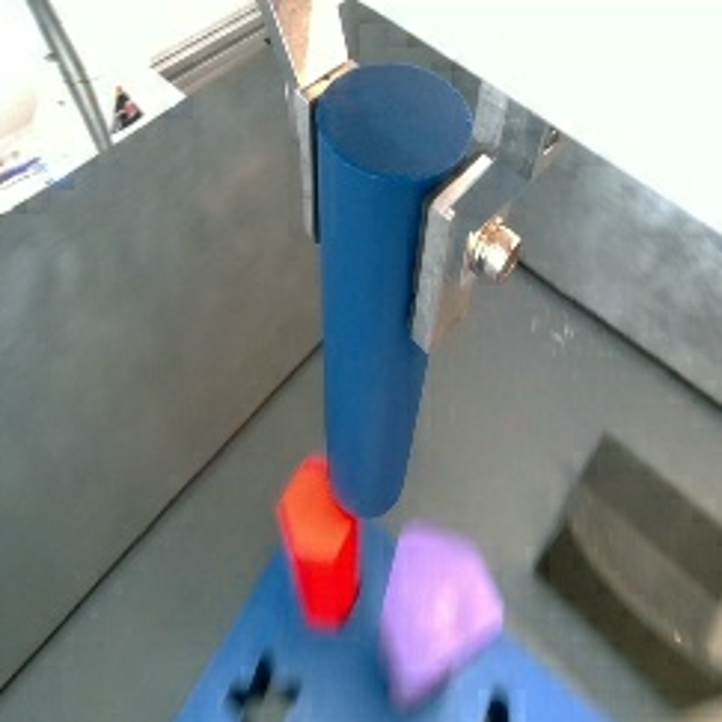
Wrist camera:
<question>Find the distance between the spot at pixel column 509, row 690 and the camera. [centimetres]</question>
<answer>29.2 centimetres</answer>
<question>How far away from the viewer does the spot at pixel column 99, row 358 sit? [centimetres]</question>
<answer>35.8 centimetres</answer>
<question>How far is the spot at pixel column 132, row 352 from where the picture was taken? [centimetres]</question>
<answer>37.2 centimetres</answer>
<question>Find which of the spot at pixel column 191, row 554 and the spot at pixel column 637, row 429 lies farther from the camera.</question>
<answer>the spot at pixel column 637, row 429</answer>
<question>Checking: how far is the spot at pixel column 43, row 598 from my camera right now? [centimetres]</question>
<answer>33.8 centimetres</answer>
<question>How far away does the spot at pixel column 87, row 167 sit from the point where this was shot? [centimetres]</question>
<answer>35.4 centimetres</answer>
